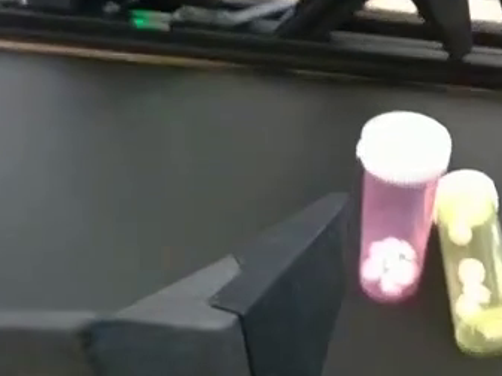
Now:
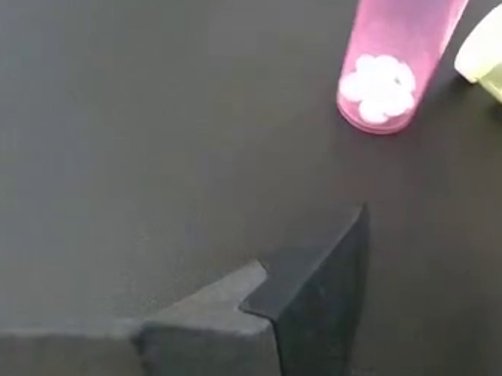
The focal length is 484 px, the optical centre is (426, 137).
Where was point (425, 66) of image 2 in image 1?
[421, 239]
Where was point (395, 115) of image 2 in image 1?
[405, 285]
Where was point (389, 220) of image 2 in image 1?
[419, 365]
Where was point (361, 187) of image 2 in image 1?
[392, 344]
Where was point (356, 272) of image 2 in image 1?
on the gripper
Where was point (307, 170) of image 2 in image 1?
[350, 341]
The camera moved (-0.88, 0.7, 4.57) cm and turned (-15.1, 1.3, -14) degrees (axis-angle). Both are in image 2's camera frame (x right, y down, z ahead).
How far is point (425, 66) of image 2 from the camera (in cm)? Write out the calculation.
Same point in image 1: (421, 239)
Lens distortion: small
With the camera's turn undone = (421, 239) rotated by (15.1, -1.3, 14) degrees = (402, 106)
Shift in y = 106 - 66 = 40 px
Pixels from centre = 106 - 137 = -31 px
Depth = (focal length * move down - pixels from centre * move ahead) / shift = (484 * 0.7 - (-31) * 4.57) / 40 = (338.8 - (-141.67)) / 40 = 480.47 / 40 = 12.0 cm
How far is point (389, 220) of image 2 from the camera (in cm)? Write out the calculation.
Same point in image 1: (419, 365)
Lens distortion: small
With the camera's turn undone = (419, 365) rotated by (15.1, -1.3, 14) degrees = (373, 216)
Shift in x = 373 - 389 = -16 px
Pixels from centre = 373 - 426 = -53 px
Depth = (focal length * move right - pixels from centre * move ahead) / shift = (484 * (-0.88) - (-53) * 4.57) / (-16) = (-425.92 - (-242.21)) / (-16) = -183.71 / (-16) = 11.5 cm
